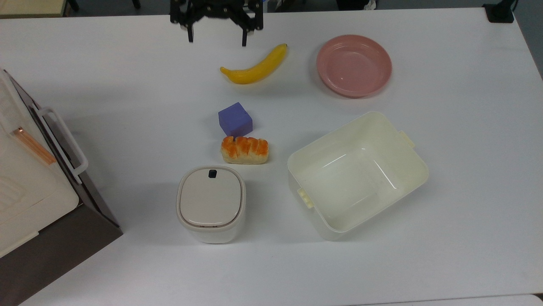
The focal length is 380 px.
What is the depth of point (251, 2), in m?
0.59
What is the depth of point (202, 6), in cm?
58.8
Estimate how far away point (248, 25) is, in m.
0.63
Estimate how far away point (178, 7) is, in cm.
58.9
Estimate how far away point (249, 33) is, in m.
0.65
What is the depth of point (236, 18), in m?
0.60
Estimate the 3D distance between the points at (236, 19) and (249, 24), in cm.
3.2
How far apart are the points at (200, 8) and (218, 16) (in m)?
0.03
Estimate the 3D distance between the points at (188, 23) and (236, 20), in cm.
8.1
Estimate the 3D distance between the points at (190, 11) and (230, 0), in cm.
10.0
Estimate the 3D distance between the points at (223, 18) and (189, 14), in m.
0.06
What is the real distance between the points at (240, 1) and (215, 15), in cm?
5.0
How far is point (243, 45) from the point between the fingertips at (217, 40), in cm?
4.7
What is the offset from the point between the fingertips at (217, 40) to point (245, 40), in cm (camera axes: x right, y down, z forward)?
5.1, 0.3, -0.8
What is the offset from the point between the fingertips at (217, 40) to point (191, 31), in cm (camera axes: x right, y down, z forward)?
-3.9, -0.5, -3.5
